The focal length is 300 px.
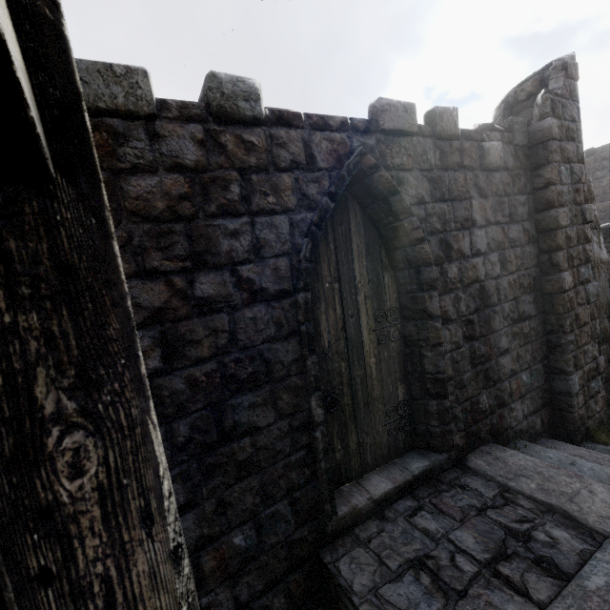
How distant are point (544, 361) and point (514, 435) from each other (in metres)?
1.45

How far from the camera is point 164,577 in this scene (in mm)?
647

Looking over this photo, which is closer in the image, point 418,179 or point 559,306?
point 418,179

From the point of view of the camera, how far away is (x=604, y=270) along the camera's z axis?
653cm

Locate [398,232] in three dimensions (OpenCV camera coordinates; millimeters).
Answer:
(1225, -951, 3979)

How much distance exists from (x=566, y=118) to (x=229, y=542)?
7.90m

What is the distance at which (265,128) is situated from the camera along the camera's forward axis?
2912 mm

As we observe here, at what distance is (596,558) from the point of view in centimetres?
284

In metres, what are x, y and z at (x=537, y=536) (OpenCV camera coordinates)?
(2.42, 2.41, 3.18)

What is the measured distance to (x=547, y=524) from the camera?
329 centimetres

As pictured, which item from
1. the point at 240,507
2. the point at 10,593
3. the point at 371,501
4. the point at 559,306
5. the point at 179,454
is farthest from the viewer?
the point at 559,306

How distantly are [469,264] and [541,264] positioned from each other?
1.93 m

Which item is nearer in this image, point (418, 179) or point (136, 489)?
point (136, 489)

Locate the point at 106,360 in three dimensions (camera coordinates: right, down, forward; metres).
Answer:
(-0.39, 0.11, 0.60)

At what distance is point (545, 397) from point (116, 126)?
23.7 ft

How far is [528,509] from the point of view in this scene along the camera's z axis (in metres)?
3.51

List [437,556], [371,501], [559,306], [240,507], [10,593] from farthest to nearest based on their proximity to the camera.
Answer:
1. [559,306]
2. [371,501]
3. [437,556]
4. [240,507]
5. [10,593]

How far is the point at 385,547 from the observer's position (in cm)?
335

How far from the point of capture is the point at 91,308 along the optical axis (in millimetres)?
587

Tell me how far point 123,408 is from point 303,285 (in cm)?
266

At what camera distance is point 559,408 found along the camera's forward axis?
216 inches

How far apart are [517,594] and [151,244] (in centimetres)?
438
